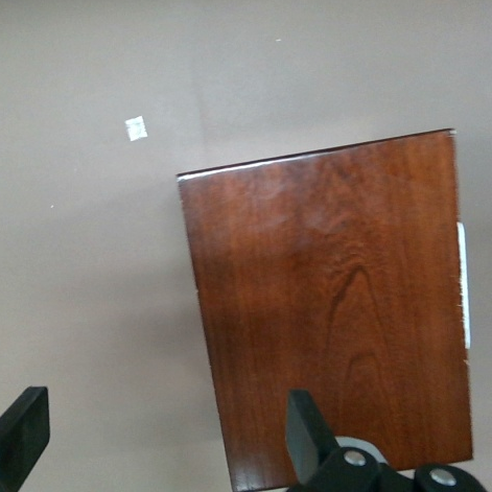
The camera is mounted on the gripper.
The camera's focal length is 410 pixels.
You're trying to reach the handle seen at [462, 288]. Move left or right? right
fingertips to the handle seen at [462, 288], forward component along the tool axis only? 225 mm
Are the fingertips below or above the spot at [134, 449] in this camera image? above
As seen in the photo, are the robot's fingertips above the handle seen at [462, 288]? no
